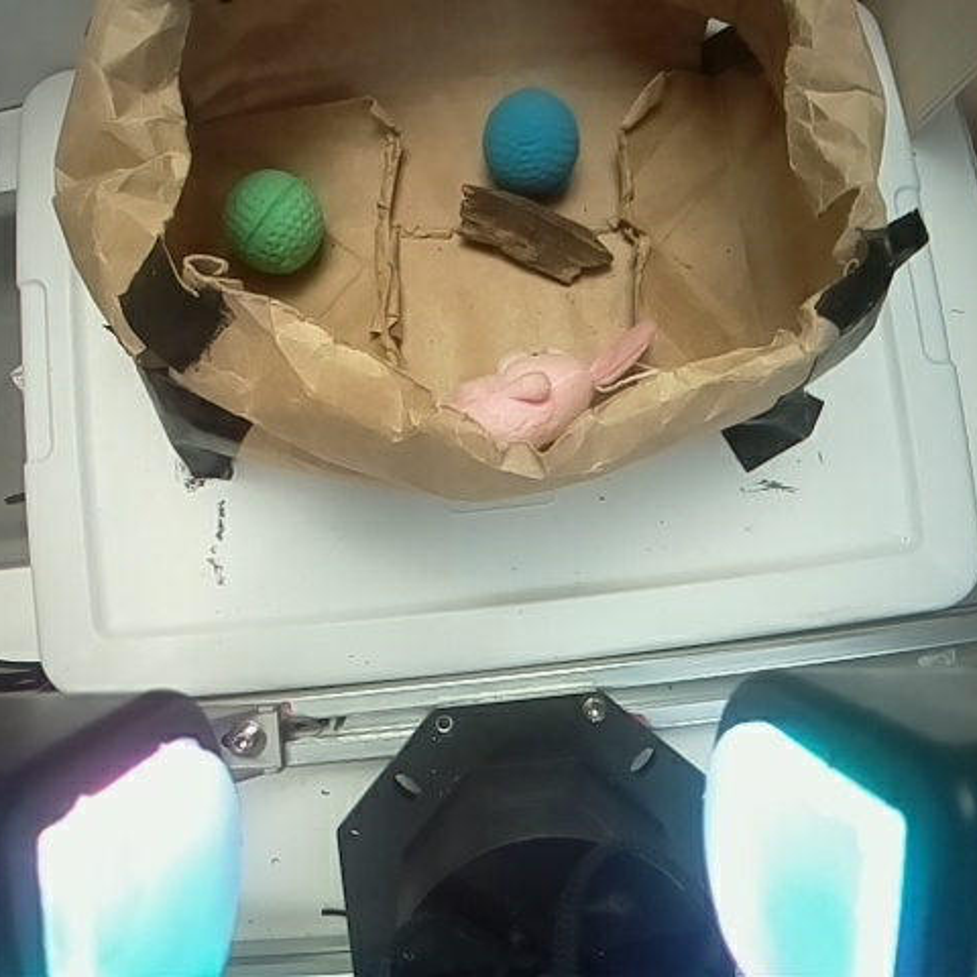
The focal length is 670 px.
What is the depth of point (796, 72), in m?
0.19
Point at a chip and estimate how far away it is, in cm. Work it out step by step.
Location: (534, 231)
Edges: (460, 201), (603, 269)
Apparent size = √((603 − 460)² + (269 − 201)²) = 158 px
Physical size ≈ 6.8 cm
Depth = focal length × physical size / apparent size = 670 × 6.8 / 158 = 28.8 cm
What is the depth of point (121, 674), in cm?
28.7
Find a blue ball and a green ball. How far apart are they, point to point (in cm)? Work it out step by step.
Blue ball: pixel (532, 141), depth ≈ 26.2 cm
Green ball: pixel (273, 220), depth ≈ 25.8 cm
Difference across the image ≈ 10.7 cm
Depth difference = 26.2 − 25.8 = 0.4 cm
Distance = √(difference across the image² + depth difference²) = √(10.7² + 0.4²) = 10.7 cm
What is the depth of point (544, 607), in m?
0.28
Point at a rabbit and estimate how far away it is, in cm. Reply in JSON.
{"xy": [542, 389], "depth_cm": 24.9}
